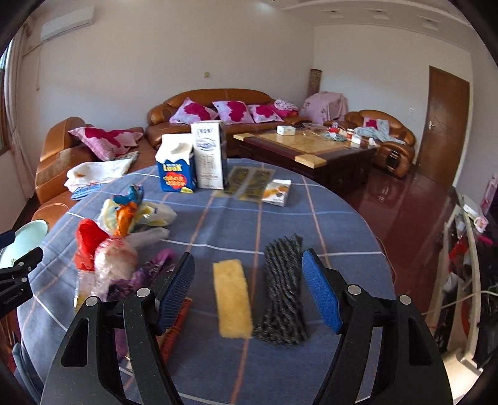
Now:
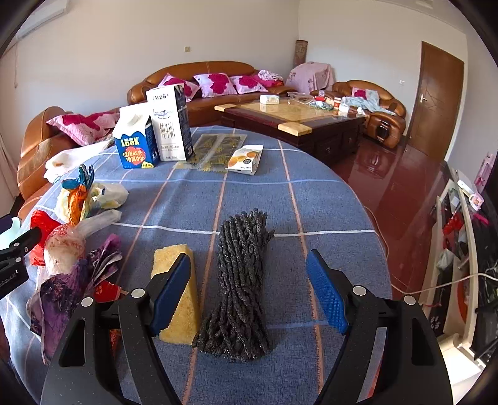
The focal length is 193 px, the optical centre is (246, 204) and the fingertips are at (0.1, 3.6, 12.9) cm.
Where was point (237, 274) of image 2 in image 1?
[284, 281]
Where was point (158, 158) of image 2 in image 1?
[196, 185]
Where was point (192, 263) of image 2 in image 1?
[242, 275]
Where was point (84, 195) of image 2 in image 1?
[134, 212]
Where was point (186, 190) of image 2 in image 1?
[228, 216]
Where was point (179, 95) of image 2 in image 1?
[222, 131]
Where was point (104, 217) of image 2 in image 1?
[153, 233]
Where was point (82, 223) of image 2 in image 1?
[132, 237]
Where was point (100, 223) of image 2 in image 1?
[149, 238]
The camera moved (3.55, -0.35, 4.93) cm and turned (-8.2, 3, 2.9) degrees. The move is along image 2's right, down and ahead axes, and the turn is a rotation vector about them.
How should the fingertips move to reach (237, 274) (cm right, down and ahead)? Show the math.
In image 1: (284, 281)
Lens distortion: too large to triangulate
Depth by eye ≈ 12.9 cm
Right of the camera ≈ -0.6 cm
Down from the camera ≈ 4.9 cm
Offset = (right, down, depth) − fingertips = (-0.6, 4.9, 12.9) − (0.1, 3.6, 12.9) = (-0.7, 1.3, 0.0) cm
If I closed now, would that point be between the fingertips? maybe
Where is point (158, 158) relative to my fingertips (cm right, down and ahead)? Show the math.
In image 1: (196, 185)
Lens distortion: too large to triangulate
Depth by eye ≈ 30.6 cm
Right of the camera ≈ -15.4 cm
Down from the camera ≈ -8.1 cm
Offset = (right, down, depth) − fingertips = (-15.4, -8.1, 30.6) − (0.1, 3.6, 12.9) = (-15.5, -11.7, 17.7) cm
If I closed now, would that point be between the fingertips? no
